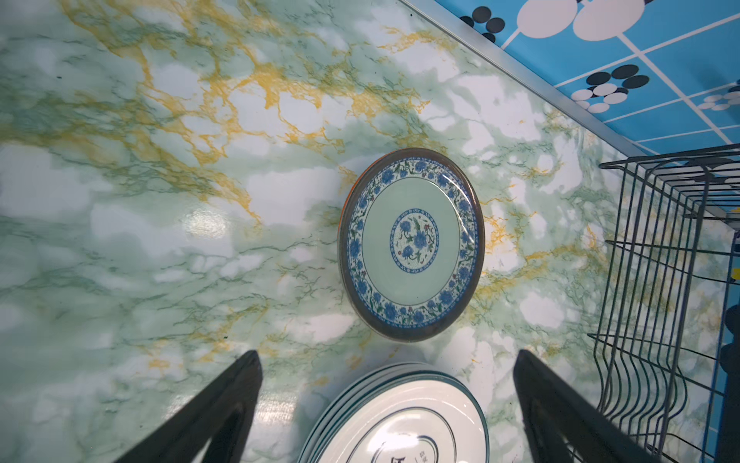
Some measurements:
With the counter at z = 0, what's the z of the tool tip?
5.7 inches.

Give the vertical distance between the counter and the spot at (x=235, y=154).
0.0 inches.

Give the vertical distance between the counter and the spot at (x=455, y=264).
0.9 inches.

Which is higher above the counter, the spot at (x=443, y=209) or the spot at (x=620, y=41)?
The spot at (x=620, y=41).

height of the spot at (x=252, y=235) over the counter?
0.0 inches.

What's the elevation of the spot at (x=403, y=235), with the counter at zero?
1.1 inches.

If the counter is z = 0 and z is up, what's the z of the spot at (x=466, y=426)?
1.5 inches.

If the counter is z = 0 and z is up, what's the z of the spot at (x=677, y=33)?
3.8 inches.

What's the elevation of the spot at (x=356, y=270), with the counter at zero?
1.5 inches.

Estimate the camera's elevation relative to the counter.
9.1 inches.

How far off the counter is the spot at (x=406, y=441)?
1.2 inches.

